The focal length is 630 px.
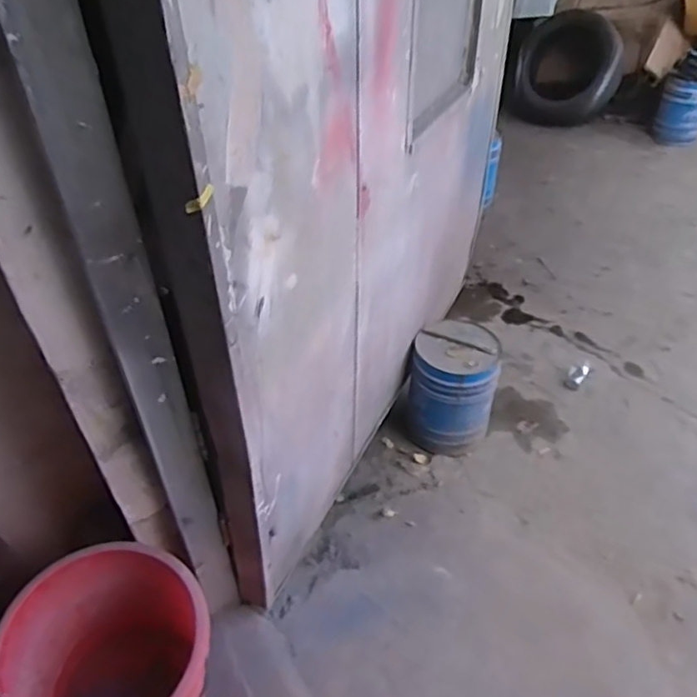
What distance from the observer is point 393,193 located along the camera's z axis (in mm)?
1361

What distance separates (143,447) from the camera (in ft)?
3.469

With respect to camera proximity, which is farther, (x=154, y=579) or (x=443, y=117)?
(x=443, y=117)

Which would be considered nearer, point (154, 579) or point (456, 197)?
point (154, 579)

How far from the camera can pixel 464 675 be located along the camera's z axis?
4.696 ft

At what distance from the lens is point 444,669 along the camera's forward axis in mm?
1442

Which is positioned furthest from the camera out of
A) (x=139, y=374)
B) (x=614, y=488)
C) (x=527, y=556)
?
(x=614, y=488)

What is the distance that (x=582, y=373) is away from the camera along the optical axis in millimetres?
2257

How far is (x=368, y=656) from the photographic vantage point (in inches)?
56.73

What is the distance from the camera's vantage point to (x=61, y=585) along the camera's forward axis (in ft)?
3.747

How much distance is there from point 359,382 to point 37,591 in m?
0.819

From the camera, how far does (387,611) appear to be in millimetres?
1576

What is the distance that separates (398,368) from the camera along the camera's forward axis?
185.7cm

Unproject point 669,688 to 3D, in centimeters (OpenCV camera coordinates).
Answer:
(77.5, 82.6, 151.4)

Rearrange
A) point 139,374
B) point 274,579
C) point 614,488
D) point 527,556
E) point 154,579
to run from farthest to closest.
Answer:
point 614,488
point 527,556
point 274,579
point 154,579
point 139,374

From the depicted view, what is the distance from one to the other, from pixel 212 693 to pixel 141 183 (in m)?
1.069

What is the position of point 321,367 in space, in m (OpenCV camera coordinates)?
(-0.055, 0.041, 1.261)

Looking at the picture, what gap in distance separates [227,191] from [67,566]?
790 millimetres

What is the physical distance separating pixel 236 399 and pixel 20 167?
0.419 metres

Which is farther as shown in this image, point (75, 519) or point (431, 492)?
point (431, 492)

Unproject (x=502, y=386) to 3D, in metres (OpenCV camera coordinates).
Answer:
(0.552, 0.142, 2.264)

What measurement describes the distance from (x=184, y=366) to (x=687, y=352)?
7.025ft

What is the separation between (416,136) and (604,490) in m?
1.219
